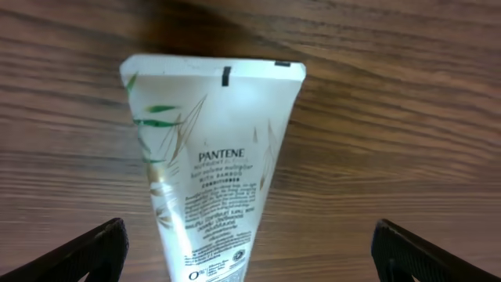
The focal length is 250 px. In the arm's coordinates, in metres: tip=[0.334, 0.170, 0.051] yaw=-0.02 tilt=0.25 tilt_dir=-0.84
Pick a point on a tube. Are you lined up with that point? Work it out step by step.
Tube: pixel (211, 157)
Going straight down, the gripper lands at: (237, 177)
Offset right in the picture: about -0.011 m
Offset up in the picture: about 0.014 m
Picture right, in the arm's axes = (cos(yaw), sin(yaw)) = (cos(-0.02), sin(-0.02)) = (1.000, -0.020)
Picture up, in the arm's axes = (-sin(yaw), cos(yaw)) = (0.020, 1.000)
Move = offset right * picture right + offset up * picture up = -0.011 * (1.000, -0.020) + 0.014 * (0.020, 1.000) = (-0.011, 0.014) m
Goal = tip + move = (0.334, 0.170) + (-0.011, 0.014) = (0.323, 0.184) m
Length of the move = sqrt((-0.011)^2 + 0.014^2) = 0.018 m
Lined up (within 0.02 m)? 0.018 < 0.02, so yes
